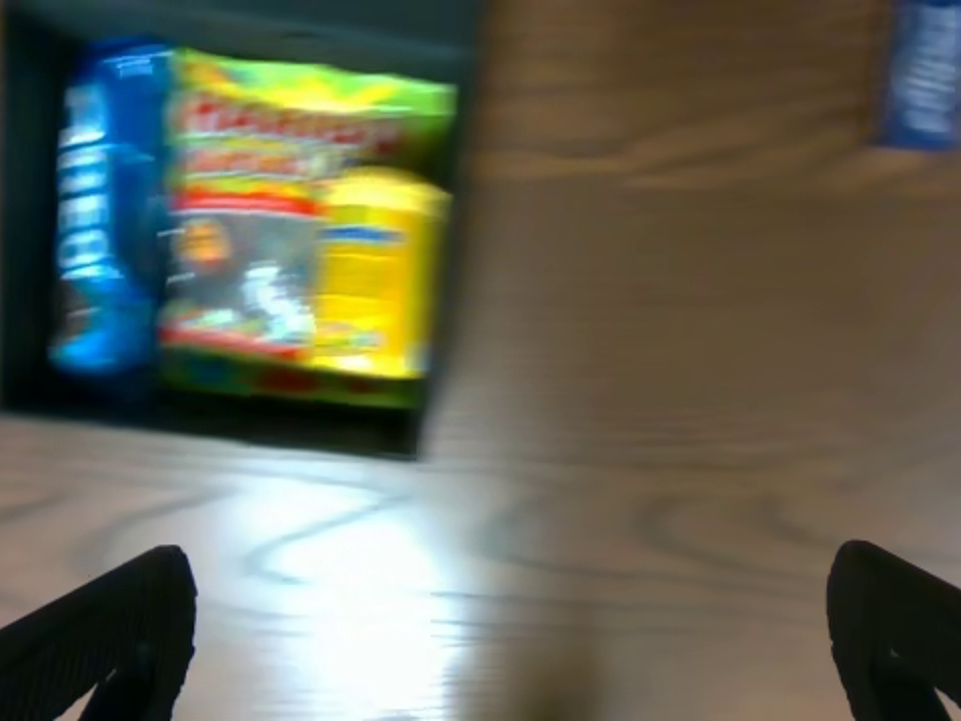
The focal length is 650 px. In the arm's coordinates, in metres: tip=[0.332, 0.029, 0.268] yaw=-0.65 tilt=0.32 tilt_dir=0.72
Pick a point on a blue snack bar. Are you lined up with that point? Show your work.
Blue snack bar: at (113, 143)
Where the gripper would land: (471, 359)
Offset right in the picture ≈ -0.172 m
Offset up in the picture ≈ 0.110 m
Picture right, in the arm's axes = (cos(yaw), sin(yaw)) = (cos(-0.65), sin(-0.65)) = (0.796, -0.605)
Picture up, in the arm's axes = (-sin(yaw), cos(yaw)) = (0.605, 0.796)
Move = offset right · picture right + offset up · picture up = -0.172 · (0.796, -0.605) + 0.110 · (0.605, 0.796) = (-0.070, 0.192) m
Target = tip + move = (0.332, 0.029) + (-0.070, 0.192) = (0.262, 0.221) m
Distance to move = √((-0.070)² + 0.192²) = 0.204 m
Lined up (within 0.02 m)? 0.204 ≥ 0.02, so no
